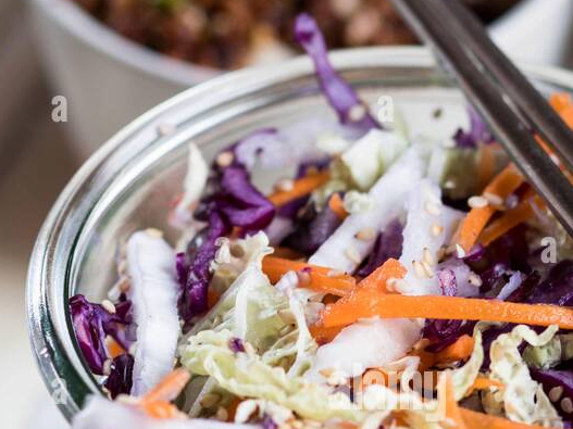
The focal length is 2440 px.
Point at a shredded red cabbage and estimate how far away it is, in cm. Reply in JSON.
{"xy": [331, 75], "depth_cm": 37.1}
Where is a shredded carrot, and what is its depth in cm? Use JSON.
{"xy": [461, 312], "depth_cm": 32.8}
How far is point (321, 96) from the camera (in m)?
0.38
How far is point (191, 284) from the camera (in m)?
0.35
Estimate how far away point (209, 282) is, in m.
0.35
